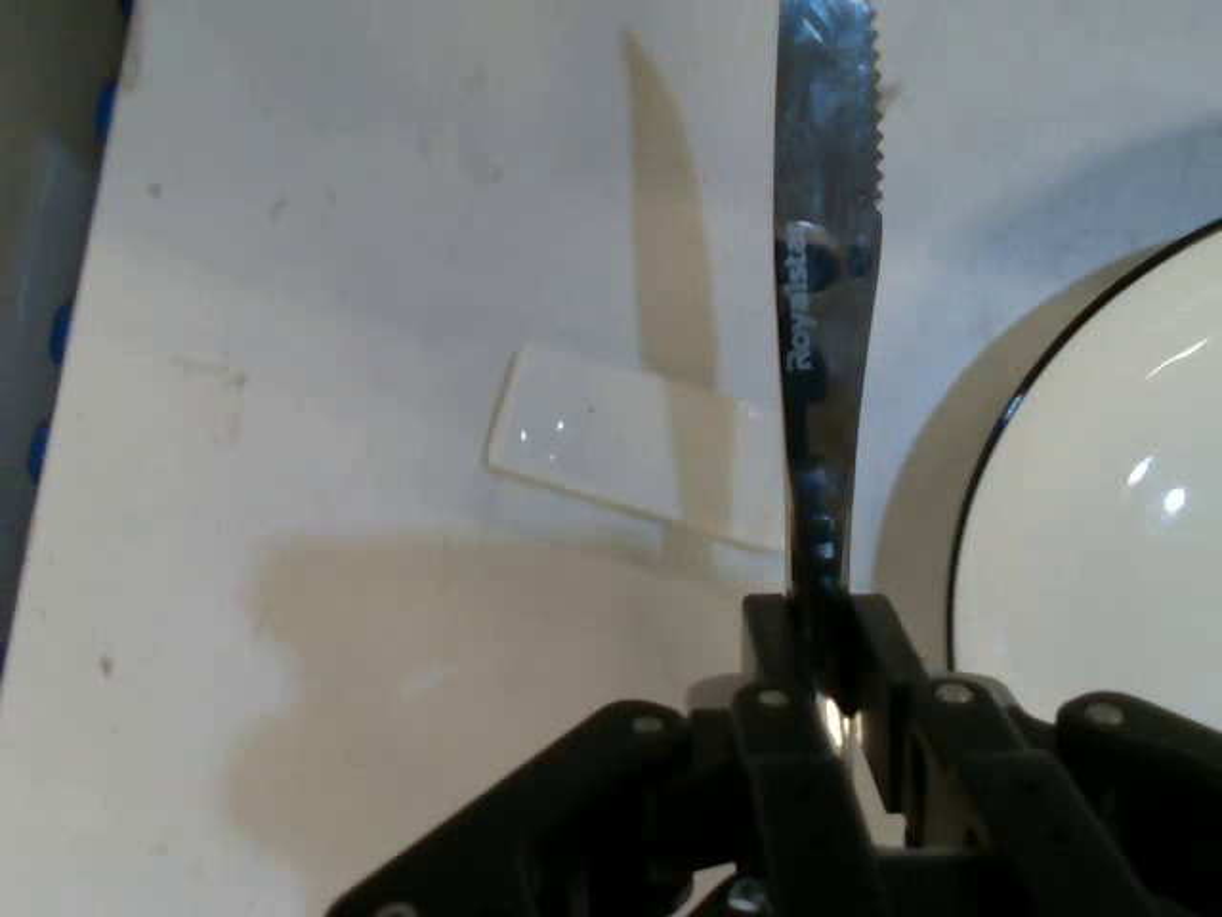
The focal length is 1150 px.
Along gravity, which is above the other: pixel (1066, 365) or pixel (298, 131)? pixel (1066, 365)
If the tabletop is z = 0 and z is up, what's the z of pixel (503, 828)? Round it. 7 in
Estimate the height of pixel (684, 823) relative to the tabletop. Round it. 6 in
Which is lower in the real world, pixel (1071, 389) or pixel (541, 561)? pixel (541, 561)
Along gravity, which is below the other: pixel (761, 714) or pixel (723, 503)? pixel (723, 503)
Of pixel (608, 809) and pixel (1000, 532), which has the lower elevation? pixel (1000, 532)
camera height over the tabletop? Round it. 11 in
